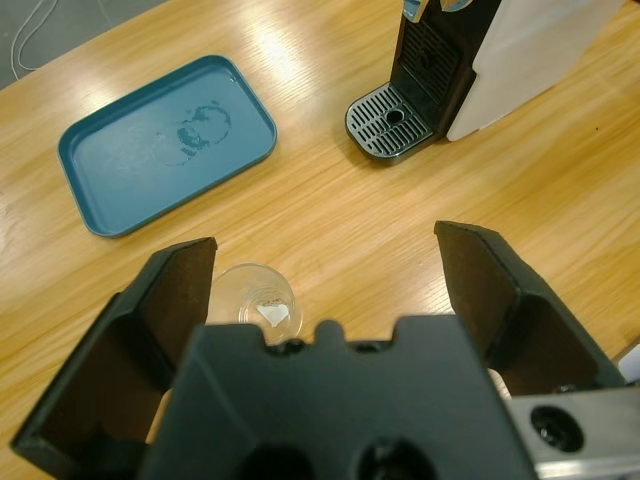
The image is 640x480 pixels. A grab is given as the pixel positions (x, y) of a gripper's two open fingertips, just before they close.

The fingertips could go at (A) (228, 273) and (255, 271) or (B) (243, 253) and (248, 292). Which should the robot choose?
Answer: B

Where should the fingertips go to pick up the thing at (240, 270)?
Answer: [[240, 259], [242, 286]]

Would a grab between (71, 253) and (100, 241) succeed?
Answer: No

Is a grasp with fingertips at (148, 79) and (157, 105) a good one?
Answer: Yes

